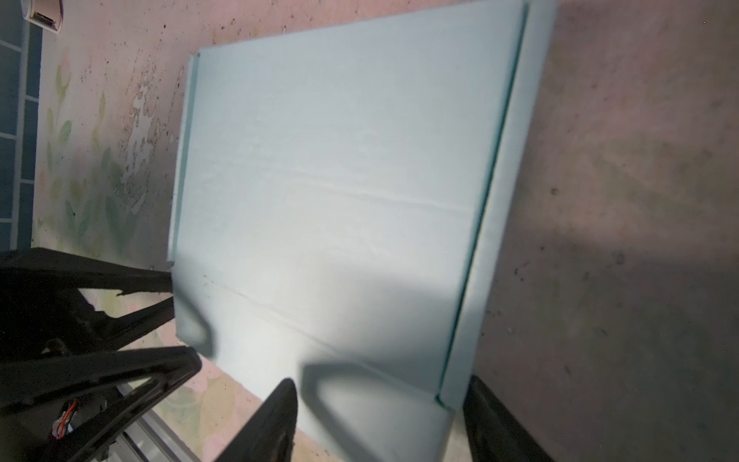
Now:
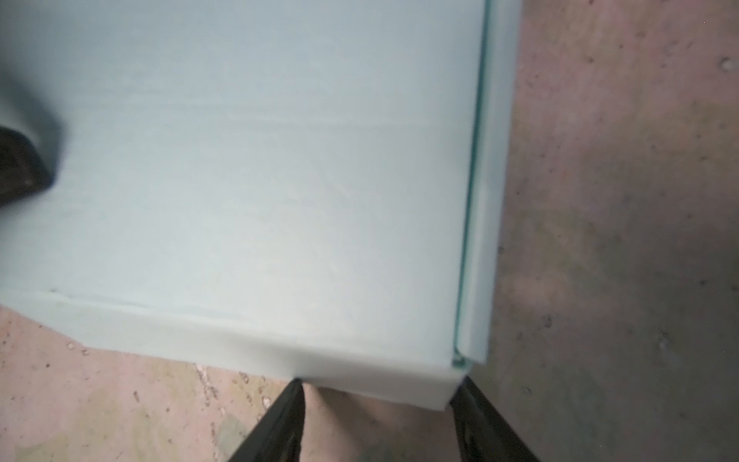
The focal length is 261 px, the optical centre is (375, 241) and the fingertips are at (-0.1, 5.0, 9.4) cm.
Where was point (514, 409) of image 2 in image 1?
[587, 352]
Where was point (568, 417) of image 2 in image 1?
[658, 361]
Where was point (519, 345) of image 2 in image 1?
[586, 285]
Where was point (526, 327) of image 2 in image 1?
[593, 266]
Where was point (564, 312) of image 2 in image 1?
[639, 245]
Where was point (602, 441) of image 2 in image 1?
[710, 389]
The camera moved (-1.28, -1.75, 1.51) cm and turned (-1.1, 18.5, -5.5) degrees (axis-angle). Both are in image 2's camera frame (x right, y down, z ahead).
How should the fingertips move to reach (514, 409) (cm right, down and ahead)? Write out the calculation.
Match in image 1: (587, 352)
Lens distortion: small
With the camera's turn undone = (587, 352) rotated by (1.1, -18.5, 5.5) degrees = (463, 341)
Shift in y = 341 - 409 = -68 px
Pixels from centre = 341 - 241 = 100 px
Depth = (focal length × move down - pixels from centre × move ahead) / shift = (261 × (-1.75) - 100 × 1.51) / (-68) = (-456.75 - 151) / (-68) = -607.75 / (-68) = 8.9 cm
Right of the camera ≈ 4.8 cm
Down from the camera ≈ 5.4 cm
Offset = (right, down, depth) - fingertips = (4.8, 5.4, 8.9) - (-0.1, 5.0, 9.4) = (4.9, 0.4, -0.5) cm
Is that point where the fingertips would close? maybe
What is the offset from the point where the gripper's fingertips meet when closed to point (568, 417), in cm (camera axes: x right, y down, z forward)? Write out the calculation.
Match in image 1: (658, 361)
Lens distortion: small
With the camera's turn undone = (658, 361) rotated by (1.1, -18.5, 5.5) degrees = (509, 346)
Shift in y = 346 - 417 = -71 px
Pixels from centre = 346 - 241 = 105 px
Depth = (focal length × move down - pixels from centre × move ahead) / shift = (261 × (-1.75) - 105 × 1.51) / (-71) = (-456.75 - 158.55) / (-71) = -615.3 / (-71) = 8.7 cm
Right of the camera ≈ 6.4 cm
Down from the camera ≈ 5.5 cm
Offset = (right, down, depth) - fingertips = (6.4, 5.5, 8.7) - (-0.1, 5.0, 9.4) = (6.5, 0.5, -0.7) cm
Is that point where the fingertips would close? no
